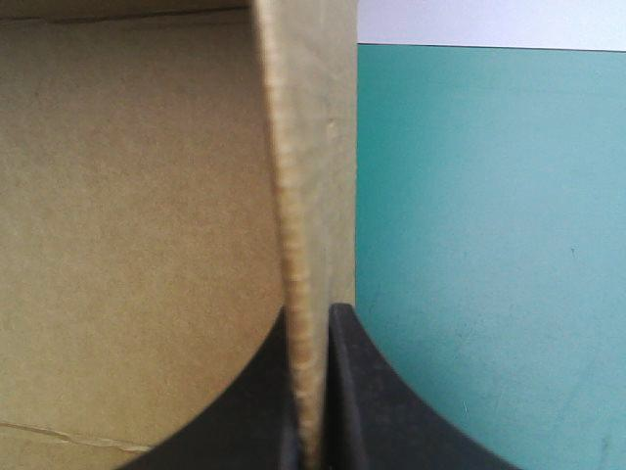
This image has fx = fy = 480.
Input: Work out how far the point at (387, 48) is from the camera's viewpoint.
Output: 57.0 cm
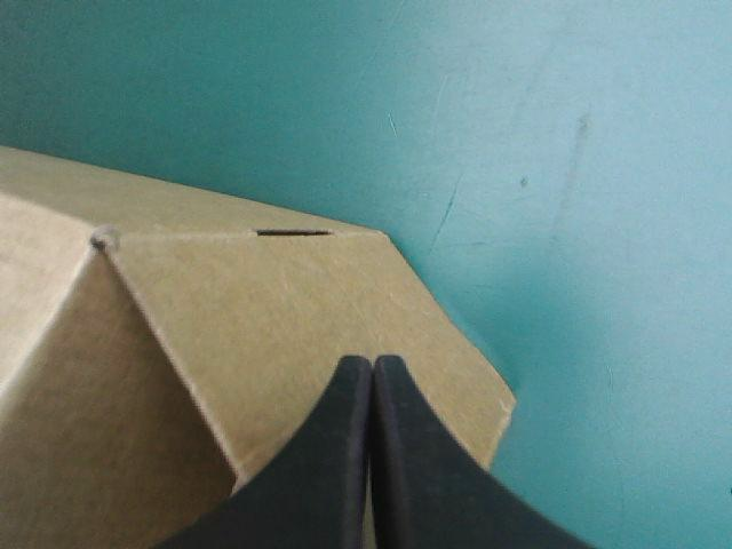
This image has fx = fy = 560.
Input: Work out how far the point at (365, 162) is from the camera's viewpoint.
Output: 30.4 cm
